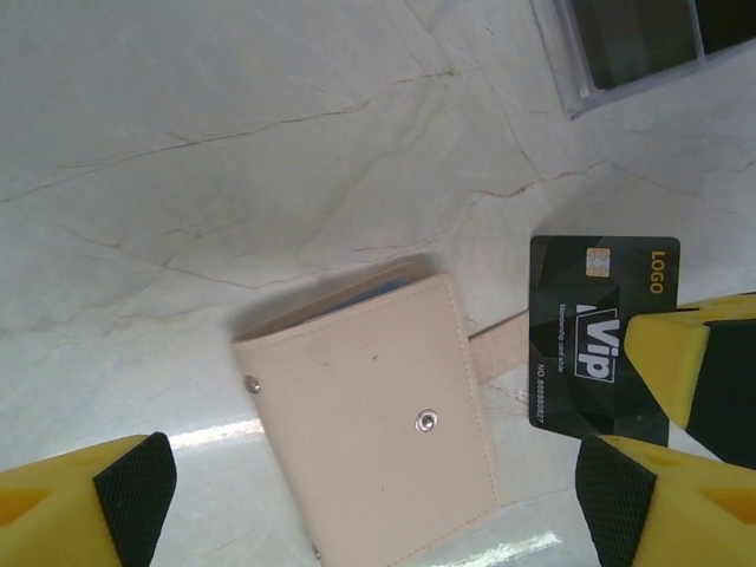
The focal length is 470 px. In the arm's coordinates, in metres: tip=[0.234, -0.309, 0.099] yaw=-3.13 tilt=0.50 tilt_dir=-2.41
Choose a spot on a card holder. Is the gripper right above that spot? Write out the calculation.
Card holder: pixel (367, 438)
Spot straight below the gripper: (297, 368)
Gap right in the picture ≈ 0.025 m
Gap up in the picture ≈ -0.029 m
Picture right, in the arm's axes = (cos(yaw), sin(yaw)) = (cos(-3.13), sin(-3.13)) = (-1.000, -0.012)
Picture up, in the arm's axes = (-sin(yaw), cos(yaw)) = (0.012, -1.000)
Move = gap right * picture right + gap up * picture up = 0.025 * (-1.000, -0.012) + (-0.029) * (0.012, -1.000) = (-0.025, 0.029) m
New position = tip + move = (0.234, -0.309) + (-0.025, 0.029) = (0.209, -0.280) m
Distance to move = sqrt((-0.025)^2 + 0.029^2) = 0.038 m
Lined up (within 0.02 m)? 0.038 >= 0.02, so no
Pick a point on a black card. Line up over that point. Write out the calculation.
Black card: pixel (597, 332)
Spot straight below the gripper: (297, 368)
Gap right in the picture ≈ 0.114 m
Gap up in the picture ≈ 0.005 m
Picture right, in the arm's axes = (cos(yaw), sin(yaw)) = (cos(-3.13), sin(-3.13)) = (-1.000, -0.012)
Picture up, in the arm's axes = (-sin(yaw), cos(yaw)) = (0.012, -1.000)
Move = gap right * picture right + gap up * picture up = 0.114 * (-1.000, -0.012) + 0.005 * (0.012, -1.000) = (-0.114, -0.006) m
New position = tip + move = (0.234, -0.309) + (-0.114, -0.006) = (0.120, -0.315) m
Distance to move = sqrt((-0.114)^2 + (-0.006)^2) = 0.114 m
Lined up already (within 0.02 m)? 0.114 >= 0.02, so no
